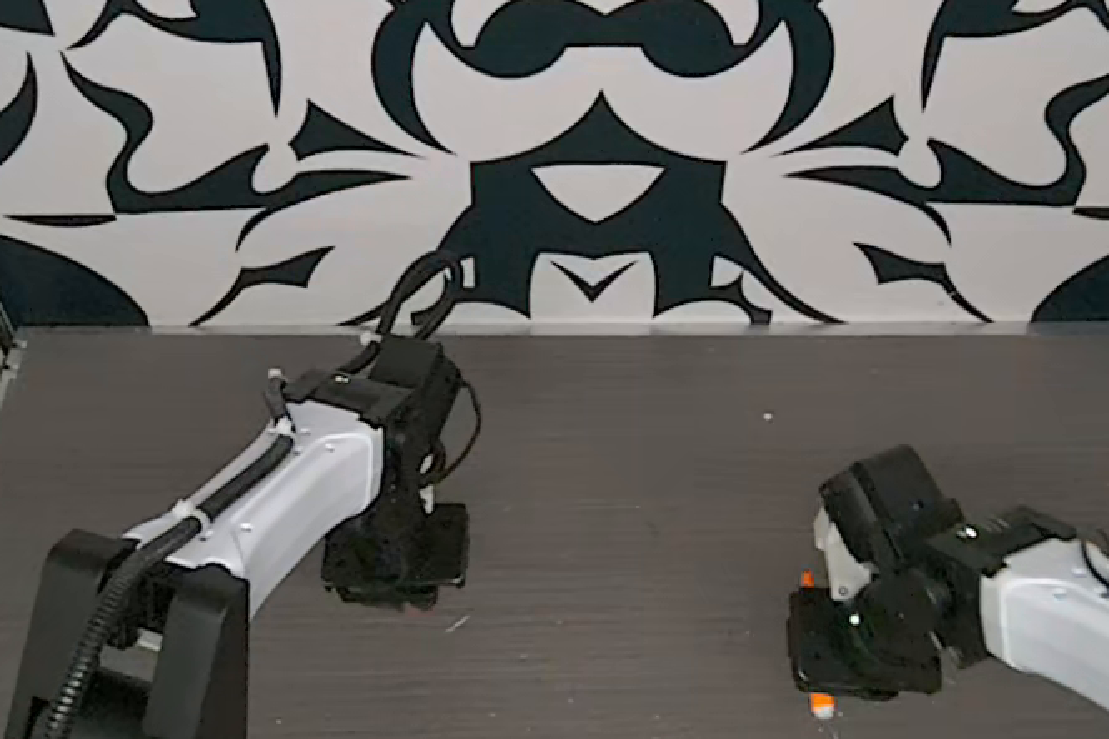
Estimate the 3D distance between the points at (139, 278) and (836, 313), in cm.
68.8
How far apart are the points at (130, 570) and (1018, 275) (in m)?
0.95
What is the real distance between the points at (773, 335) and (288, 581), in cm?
74.4
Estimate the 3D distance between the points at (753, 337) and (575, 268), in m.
0.20
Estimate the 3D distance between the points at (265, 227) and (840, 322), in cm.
57.1
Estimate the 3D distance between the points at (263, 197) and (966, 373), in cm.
70.3
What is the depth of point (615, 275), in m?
1.23
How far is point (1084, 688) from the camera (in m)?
0.61
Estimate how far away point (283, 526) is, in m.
0.64
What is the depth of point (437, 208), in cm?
116.7
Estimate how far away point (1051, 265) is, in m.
1.22
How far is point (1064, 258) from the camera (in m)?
1.22
